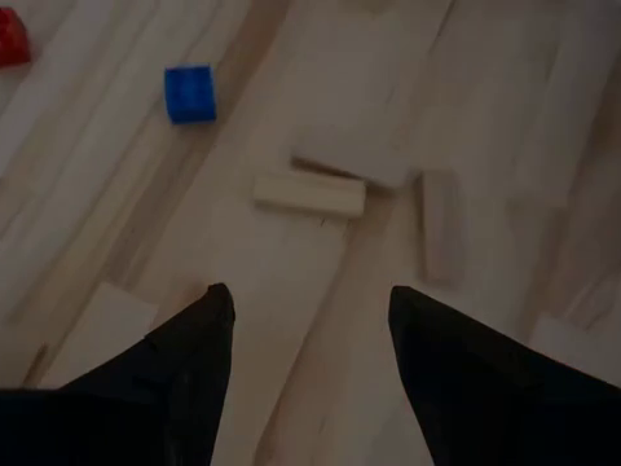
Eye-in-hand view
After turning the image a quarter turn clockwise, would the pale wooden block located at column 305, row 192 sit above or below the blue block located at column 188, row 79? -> below
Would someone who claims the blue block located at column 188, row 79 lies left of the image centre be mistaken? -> no
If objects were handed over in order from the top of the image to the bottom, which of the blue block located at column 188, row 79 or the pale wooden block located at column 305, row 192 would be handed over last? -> the pale wooden block
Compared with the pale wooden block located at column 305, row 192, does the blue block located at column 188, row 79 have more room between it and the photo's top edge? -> no
